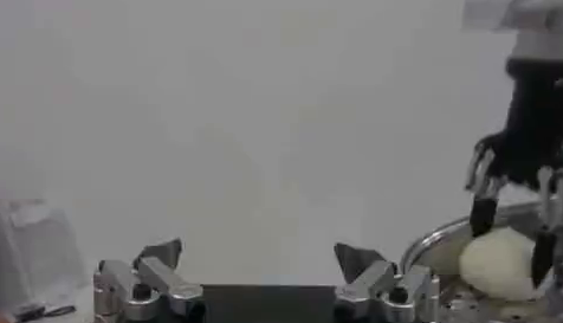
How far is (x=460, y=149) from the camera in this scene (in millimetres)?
686

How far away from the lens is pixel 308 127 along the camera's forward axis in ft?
2.272

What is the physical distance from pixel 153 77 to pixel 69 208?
1.032ft

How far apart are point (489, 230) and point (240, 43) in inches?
18.55

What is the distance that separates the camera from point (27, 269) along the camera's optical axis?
0.700 meters

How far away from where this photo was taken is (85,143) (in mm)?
718

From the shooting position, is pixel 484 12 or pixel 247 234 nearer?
pixel 484 12

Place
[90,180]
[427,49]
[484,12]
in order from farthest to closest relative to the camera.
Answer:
[90,180] > [427,49] > [484,12]

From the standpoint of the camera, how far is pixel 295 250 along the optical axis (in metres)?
0.729

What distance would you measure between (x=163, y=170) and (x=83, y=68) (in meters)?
0.248

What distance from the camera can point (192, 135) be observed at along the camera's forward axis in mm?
705

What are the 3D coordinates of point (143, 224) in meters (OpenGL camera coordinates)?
(-0.268, -0.122, -0.735)

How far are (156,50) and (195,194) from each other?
10.82 inches

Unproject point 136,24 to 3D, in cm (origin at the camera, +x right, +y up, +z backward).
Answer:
(-26.4, 25.0, -68.1)

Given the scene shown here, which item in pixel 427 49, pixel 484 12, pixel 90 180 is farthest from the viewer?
pixel 90 180

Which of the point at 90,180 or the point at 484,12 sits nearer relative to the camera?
the point at 484,12

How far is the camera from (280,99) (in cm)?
68.7

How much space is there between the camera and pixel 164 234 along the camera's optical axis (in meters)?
0.736

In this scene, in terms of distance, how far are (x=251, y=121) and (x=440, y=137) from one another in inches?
12.66

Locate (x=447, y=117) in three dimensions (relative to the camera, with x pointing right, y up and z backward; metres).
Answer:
(0.274, 0.073, -0.678)

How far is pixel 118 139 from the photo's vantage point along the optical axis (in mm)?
713

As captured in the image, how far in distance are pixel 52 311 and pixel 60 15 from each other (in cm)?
53.9
